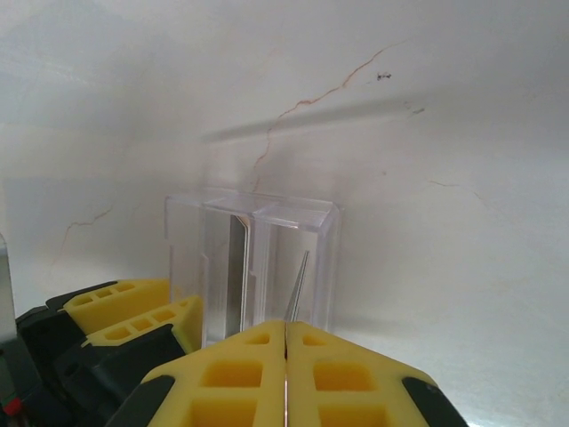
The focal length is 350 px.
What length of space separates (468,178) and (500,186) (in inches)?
0.49

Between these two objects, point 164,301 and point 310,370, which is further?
point 164,301

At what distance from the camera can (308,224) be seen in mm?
182

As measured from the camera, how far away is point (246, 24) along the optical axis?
0.659 feet

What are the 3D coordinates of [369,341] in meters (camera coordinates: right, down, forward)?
(0.044, 0.065, 0.177)

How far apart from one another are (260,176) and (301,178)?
1.08 inches

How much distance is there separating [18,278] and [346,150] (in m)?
0.406

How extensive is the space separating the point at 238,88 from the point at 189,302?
4.97 inches

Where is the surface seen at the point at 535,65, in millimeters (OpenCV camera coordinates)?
(97, -57, 133)

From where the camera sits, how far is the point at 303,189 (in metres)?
0.190

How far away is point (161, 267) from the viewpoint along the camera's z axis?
25.6cm

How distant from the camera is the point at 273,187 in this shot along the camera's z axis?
20.0 centimetres

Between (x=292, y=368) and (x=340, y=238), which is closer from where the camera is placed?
(x=292, y=368)

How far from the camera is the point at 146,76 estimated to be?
249 mm

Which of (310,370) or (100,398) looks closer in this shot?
(310,370)

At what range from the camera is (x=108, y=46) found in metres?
0.270

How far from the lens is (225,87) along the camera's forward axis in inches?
8.36
